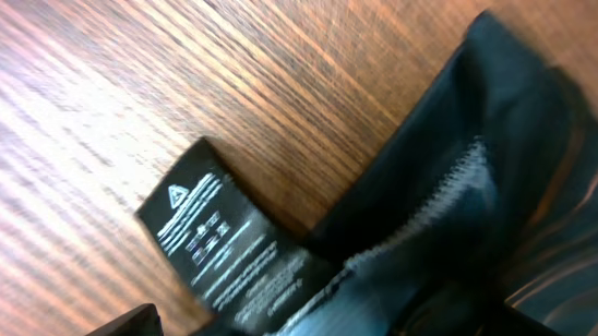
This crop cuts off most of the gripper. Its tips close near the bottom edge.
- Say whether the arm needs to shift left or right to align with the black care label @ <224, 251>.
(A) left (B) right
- (A) left
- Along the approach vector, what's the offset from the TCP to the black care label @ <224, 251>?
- 0.011 m
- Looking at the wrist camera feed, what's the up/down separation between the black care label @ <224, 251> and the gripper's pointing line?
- 0.015 m up
